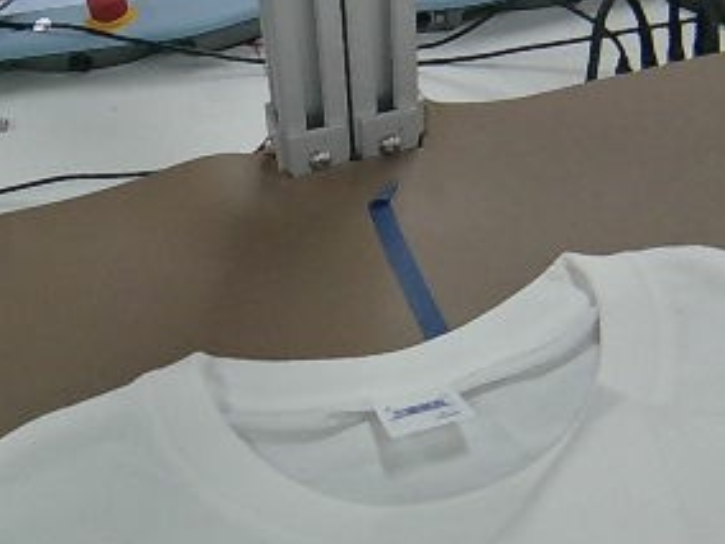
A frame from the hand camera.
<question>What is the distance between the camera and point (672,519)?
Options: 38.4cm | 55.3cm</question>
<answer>38.4cm</answer>
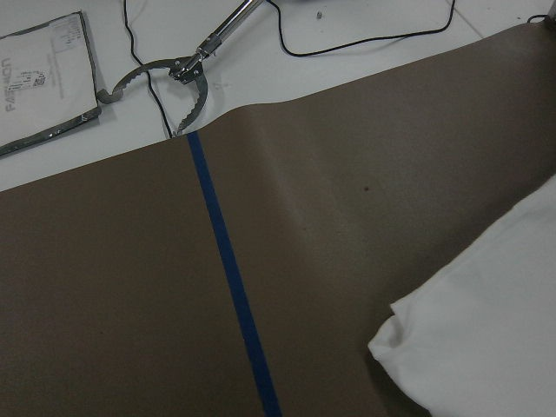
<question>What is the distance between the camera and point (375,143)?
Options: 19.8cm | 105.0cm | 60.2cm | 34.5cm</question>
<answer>34.5cm</answer>
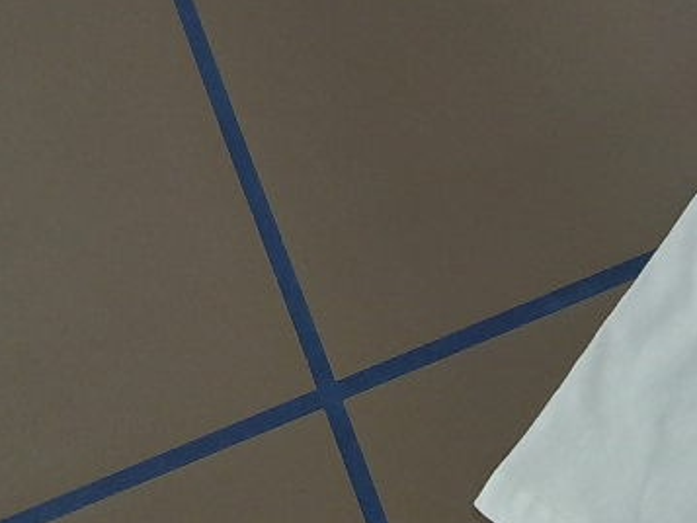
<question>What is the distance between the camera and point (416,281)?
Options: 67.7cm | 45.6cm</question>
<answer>45.6cm</answer>
